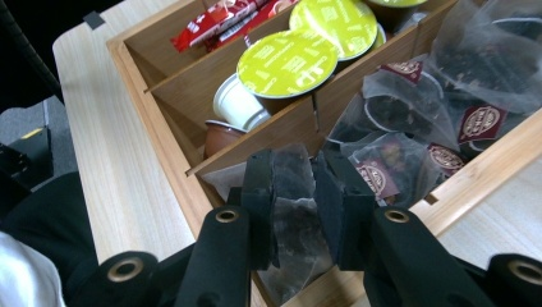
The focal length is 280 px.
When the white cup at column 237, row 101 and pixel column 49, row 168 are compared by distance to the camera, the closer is the white cup at column 237, row 101.
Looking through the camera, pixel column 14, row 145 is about 127.0 cm away.
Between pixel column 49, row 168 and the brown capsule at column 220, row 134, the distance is 134.0 cm.
